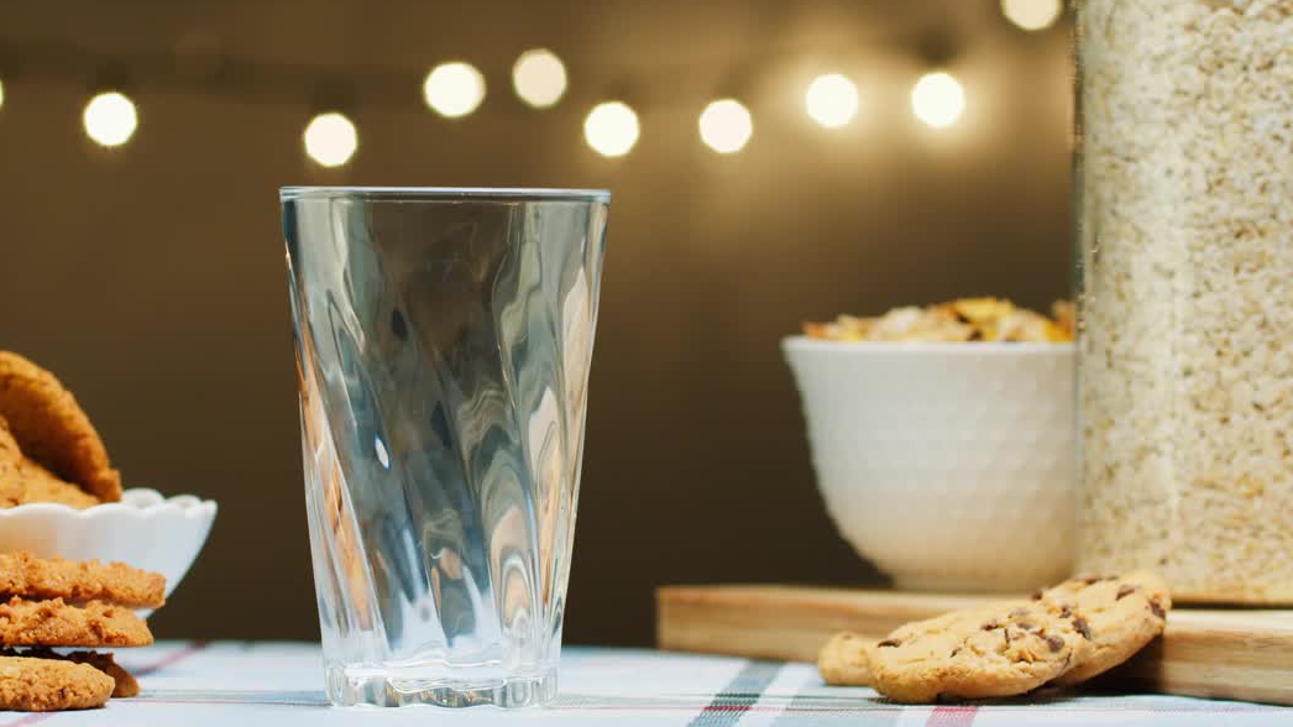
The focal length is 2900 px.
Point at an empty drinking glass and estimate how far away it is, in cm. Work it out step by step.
Pixel: (444, 429)
Edges: (439, 700), (444, 192)
Apparent span = sqrt((444 - 439)^2 + (700 - 192)^2) = 508 px
Real span: about 12.9 cm
Distance from the camera = focal length * real span / apparent span = 2900 * 12.9 / 508 = 73.6 cm
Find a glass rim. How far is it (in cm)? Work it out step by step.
Pixel: (451, 192)
Edges: (281, 192), (610, 195)
Apparent span = sqrt((610 - 281)^2 + (195 - 192)^2) = 329 px
Real span: about 8.5 cm
Distance from the camera = focal length * real span / apparent span = 2900 * 8.5 / 329 = 74.9 cm
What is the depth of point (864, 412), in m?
1.003
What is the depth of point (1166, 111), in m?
0.894
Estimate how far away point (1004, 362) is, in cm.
98.1
